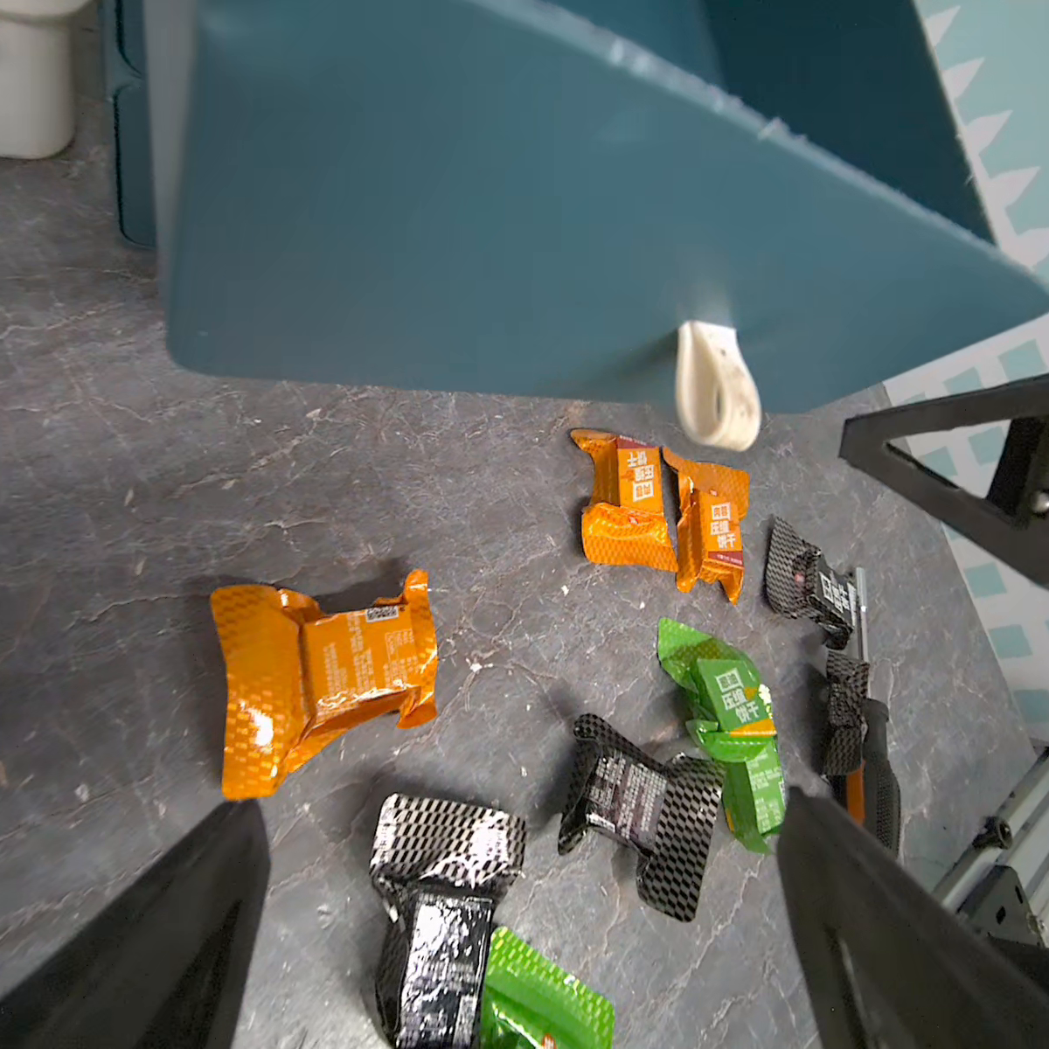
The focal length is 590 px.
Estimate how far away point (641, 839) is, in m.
0.26
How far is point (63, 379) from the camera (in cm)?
21.2
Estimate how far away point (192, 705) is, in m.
0.20
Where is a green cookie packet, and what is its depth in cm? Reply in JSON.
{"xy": [712, 671], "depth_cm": 30.9}
